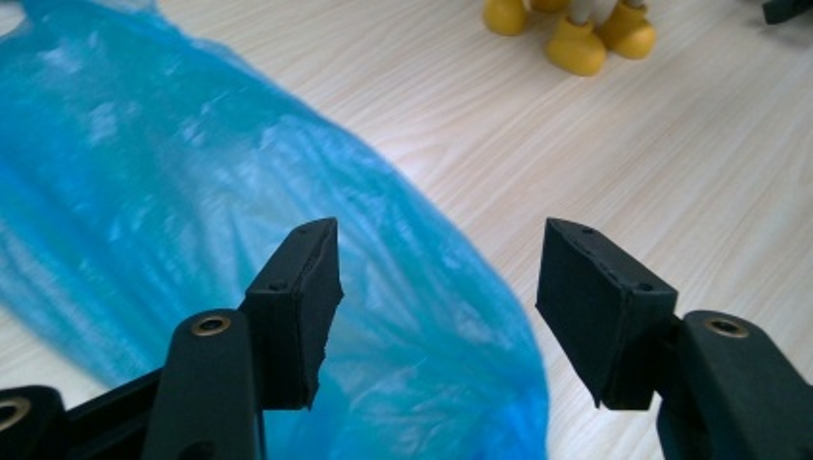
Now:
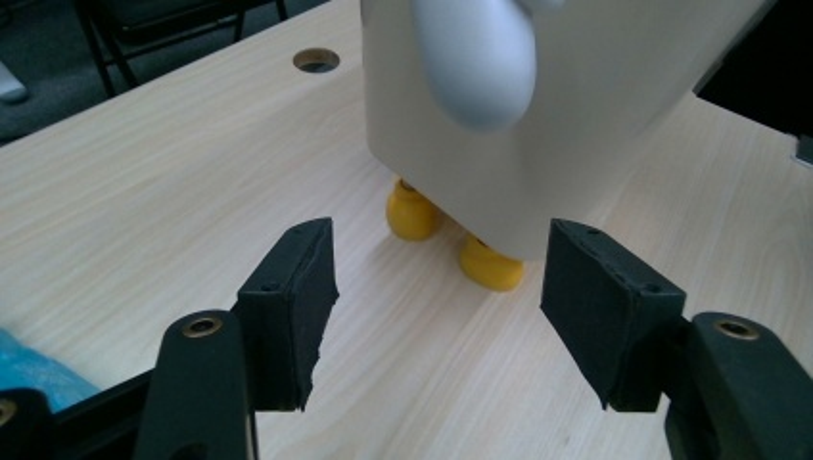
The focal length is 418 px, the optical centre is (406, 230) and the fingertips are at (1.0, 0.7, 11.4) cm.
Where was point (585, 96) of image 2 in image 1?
out of view
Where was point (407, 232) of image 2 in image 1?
[500, 27]
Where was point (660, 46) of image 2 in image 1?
out of view
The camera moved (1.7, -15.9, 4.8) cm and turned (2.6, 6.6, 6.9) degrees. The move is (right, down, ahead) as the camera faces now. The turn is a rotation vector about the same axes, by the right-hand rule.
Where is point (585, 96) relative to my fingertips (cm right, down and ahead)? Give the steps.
Same point in image 1: out of view, so can't triangulate
Depth by eye: about 15.7 cm
Right of the camera = (x - centre x) * depth / focal length = (585 - 406) * 15.7 / 418 = 6.7 cm
Down from the camera = (y - centre y) * depth / focal length = (96 - 230) * 15.7 / 418 = -5.0 cm
Offset = (right, down, depth) - fingertips = (6.7, -5.0, 15.7) - (1.0, 0.7, 11.4) = (5.7, -5.7, 4.3) cm
Between the fingers? no
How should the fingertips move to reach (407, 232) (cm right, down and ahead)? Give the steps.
Same point in image 1: (500, 27)
Lens distortion: small
Without the rotation = (500, 27) rotated by (-2.6, -6.6, -6.9) degrees = (426, 46)
Parallax in y = 46 - 232 = -186 px
Pixels from centre = 46 - 230 = -184 px
Depth = (focal length * move down - pixels from centre * move ahead) / parallax = (418 * (-15.9) - (-184) * 4.8) / (-186) = (-6646.2 - (-883.2)) / (-186) = -5763 / (-186) = 31.0 cm
Right of the camera = (x - centre x) * depth / focal length = (407 - 406) * 31.0 / 418 = 0.1 cm
Down from the camera = (y - centre y) * depth / focal length = (232 - 230) * 31.0 / 418 = 0.1 cm
Offset = (right, down, depth) - fingertips = (0.1, 0.1, 31.0) - (1.0, 0.7, 11.4) = (-0.9, -0.6, 19.6) cm
Between the fingers? no
